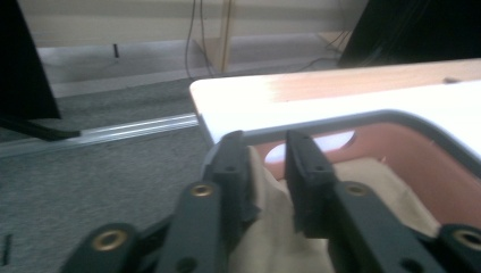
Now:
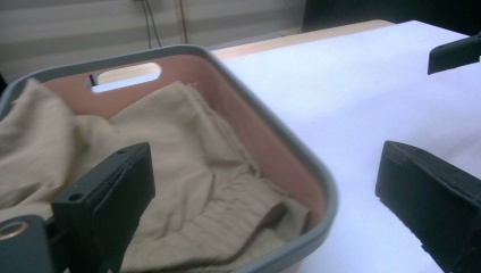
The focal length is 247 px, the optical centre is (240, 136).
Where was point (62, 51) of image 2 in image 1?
[96, 15]
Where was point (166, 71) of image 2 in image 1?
[360, 141]
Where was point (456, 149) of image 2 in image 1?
out of view
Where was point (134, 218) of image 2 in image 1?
on the gripper
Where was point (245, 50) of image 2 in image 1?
[356, 79]
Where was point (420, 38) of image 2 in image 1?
out of view
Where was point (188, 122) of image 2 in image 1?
hidden
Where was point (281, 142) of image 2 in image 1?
out of view
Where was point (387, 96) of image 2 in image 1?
out of view
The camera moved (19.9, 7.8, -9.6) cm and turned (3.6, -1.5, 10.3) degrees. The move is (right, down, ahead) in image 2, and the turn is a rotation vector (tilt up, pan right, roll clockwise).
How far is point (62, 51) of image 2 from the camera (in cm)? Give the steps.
In image 1: (96, 15)
Lens distortion: small
With the camera's turn undone = (96, 15) rotated by (-3.6, 1.5, -10.3) degrees = (91, 61)
Parallax in x = 91 − 62 = 29 px
Pixels from centre = 91 − 240 = -149 px
Depth = (focal length × move right − pixels from centre × move ahead) ÷ parallax = (247 × 19.9 − (-149) × (-9.6)) ÷ 29 = (4915.3 − 1430.4) ÷ 29 = 3484.9 ÷ 29 = 120.2 cm
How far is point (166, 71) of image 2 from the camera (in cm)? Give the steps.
In image 1: (360, 141)
Lens distortion: small
With the camera's turn undone = (360, 141) rotated by (-3.6, 1.5, -10.3) degrees = (368, 134)
Parallax in x = 368 − 166 = 202 px
Pixels from centre = 368 − 240 = 128 px
Depth = (focal length × move right − pixels from centre × move ahead) ÷ parallax = (247 × 19.9 − 128 × (-9.6)) ÷ 202 = (4915.3 − (-1228.8)) ÷ 202 = 6144.1 ÷ 202 = 30.4 cm
